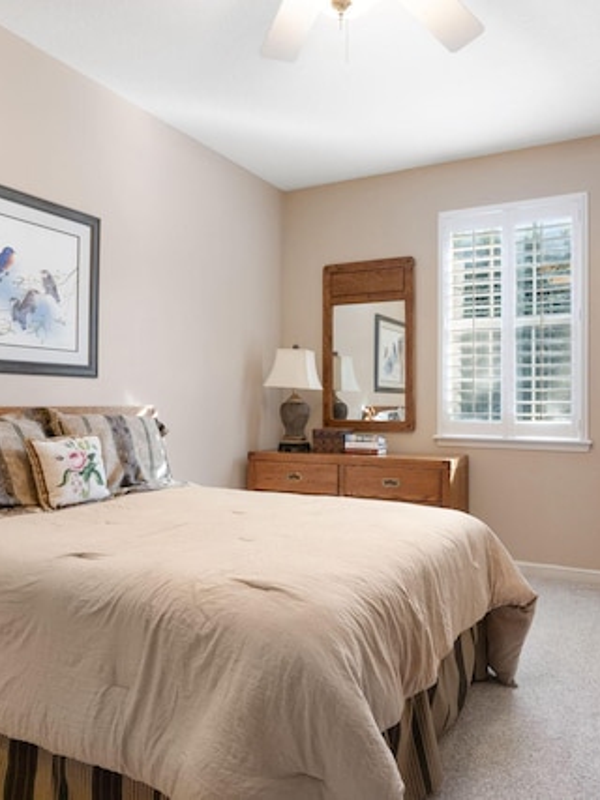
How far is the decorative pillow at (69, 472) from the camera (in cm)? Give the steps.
Endpoints: (33, 477), (104, 462)
Physical span ≈ 28.7 cm
Span in the image = sqrt((104 - 33)^2 + (477 - 462)^2) = 73 px
Focal length ≈ 580 px
Depth = focal length * physical span / span in the image = 580 * 28.7 / 73 = 228.0 cm
